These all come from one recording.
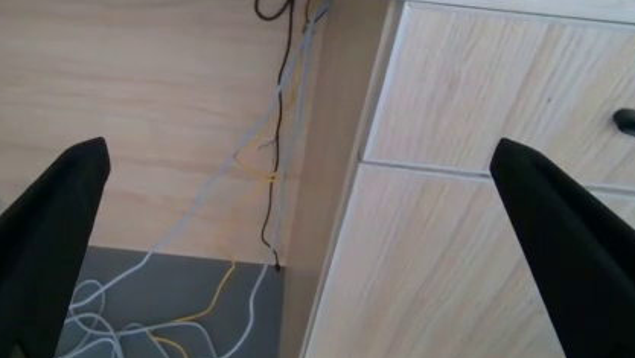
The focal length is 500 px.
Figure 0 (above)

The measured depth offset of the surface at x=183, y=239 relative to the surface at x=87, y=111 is 263 mm.
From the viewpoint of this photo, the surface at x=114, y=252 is 1247 mm away.
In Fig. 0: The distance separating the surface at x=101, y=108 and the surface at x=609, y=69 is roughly 889 mm.
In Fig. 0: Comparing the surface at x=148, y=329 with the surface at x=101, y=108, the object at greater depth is the surface at x=148, y=329.
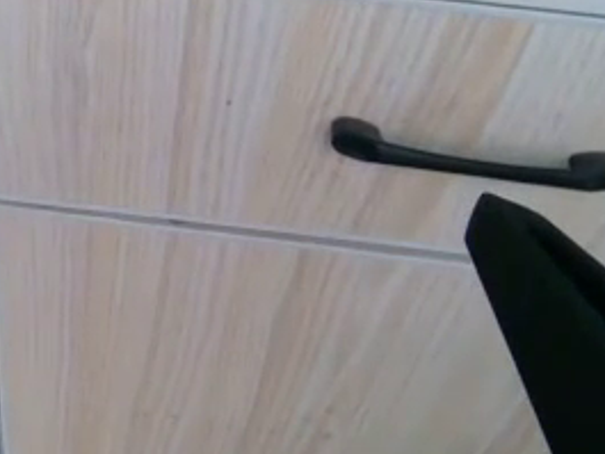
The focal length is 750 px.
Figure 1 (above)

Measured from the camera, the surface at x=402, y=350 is 462 mm away.
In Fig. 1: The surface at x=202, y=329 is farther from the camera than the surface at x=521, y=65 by 102 mm.
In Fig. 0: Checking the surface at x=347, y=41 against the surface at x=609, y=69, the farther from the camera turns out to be the surface at x=347, y=41.
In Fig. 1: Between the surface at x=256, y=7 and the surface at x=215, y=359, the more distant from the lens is the surface at x=215, y=359.
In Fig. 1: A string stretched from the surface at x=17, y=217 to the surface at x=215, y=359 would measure 155 mm.
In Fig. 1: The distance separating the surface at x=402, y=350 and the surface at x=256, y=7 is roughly 231 mm.
